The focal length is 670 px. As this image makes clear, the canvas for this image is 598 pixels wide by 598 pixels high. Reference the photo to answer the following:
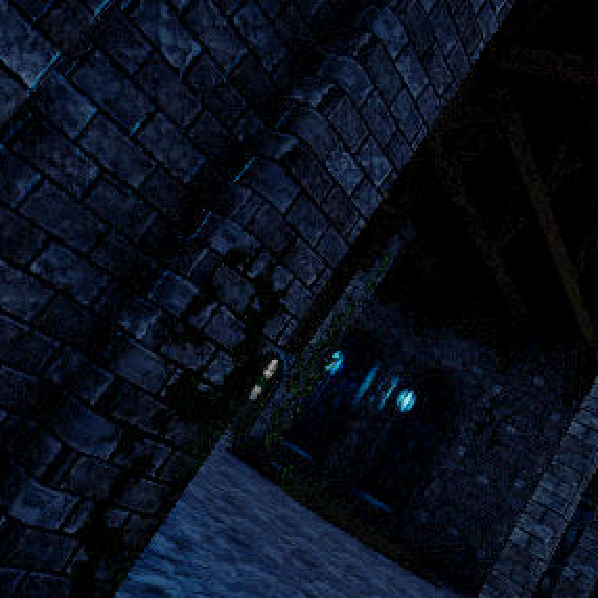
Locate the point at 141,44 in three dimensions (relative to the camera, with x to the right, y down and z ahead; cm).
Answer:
(-66, -112, 316)

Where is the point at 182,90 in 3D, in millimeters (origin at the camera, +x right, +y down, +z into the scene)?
(-511, -991, 3367)

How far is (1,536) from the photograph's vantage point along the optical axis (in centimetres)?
326

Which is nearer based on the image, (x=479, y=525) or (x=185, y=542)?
(x=185, y=542)

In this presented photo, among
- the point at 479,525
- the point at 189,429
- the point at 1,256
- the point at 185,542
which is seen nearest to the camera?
the point at 1,256

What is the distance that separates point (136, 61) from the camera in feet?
10.4

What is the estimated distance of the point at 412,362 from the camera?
19392mm

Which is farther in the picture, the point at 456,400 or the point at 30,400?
the point at 456,400

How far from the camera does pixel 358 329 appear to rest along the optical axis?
20638 millimetres

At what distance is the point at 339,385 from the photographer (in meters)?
20.8

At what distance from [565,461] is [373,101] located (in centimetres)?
656

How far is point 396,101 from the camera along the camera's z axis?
395 centimetres

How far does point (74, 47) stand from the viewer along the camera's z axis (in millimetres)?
2987

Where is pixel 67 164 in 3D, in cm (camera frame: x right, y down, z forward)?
(-95, -58, 314)

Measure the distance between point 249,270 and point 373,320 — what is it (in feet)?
57.2

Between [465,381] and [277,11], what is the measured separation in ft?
52.2

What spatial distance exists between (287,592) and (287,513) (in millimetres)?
5217

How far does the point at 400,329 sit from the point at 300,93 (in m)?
16.9

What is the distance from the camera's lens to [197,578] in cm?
554

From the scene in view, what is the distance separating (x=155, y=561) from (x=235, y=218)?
10.3 feet

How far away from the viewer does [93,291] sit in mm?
3432

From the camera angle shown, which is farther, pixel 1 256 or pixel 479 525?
pixel 479 525

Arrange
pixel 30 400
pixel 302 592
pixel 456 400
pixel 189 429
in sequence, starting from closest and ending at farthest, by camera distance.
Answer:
pixel 30 400, pixel 189 429, pixel 302 592, pixel 456 400
